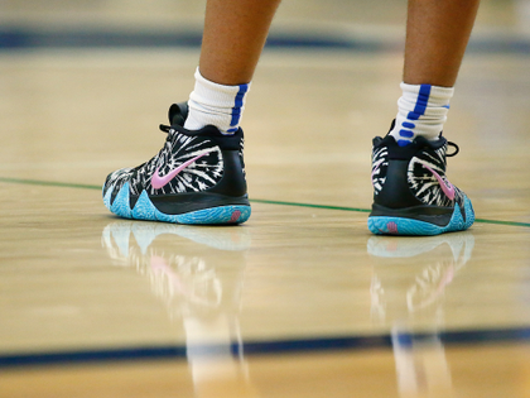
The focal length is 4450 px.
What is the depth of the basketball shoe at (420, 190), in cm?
550.2
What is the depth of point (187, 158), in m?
5.59
